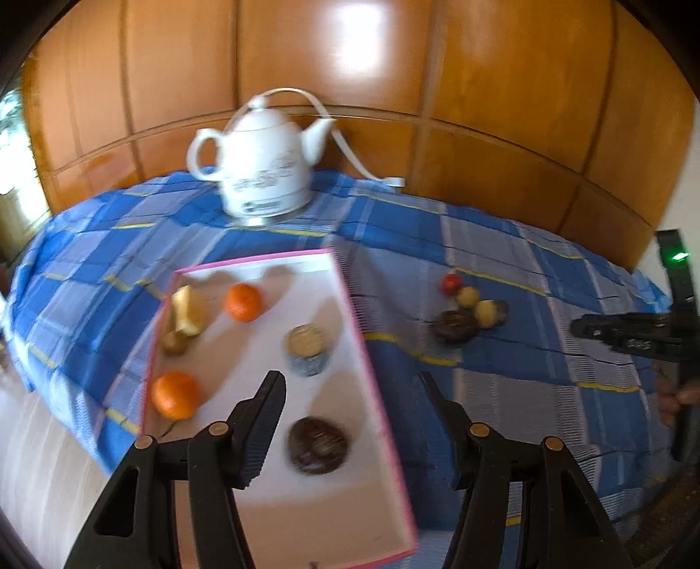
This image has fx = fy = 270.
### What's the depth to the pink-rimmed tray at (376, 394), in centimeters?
18.6 cm

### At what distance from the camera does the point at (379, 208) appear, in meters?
0.431 m

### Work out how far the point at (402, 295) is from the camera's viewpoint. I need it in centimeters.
29.9 cm

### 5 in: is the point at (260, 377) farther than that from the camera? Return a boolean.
true

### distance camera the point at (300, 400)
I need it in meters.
0.207 m

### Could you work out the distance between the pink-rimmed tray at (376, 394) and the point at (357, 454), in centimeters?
5.0 cm

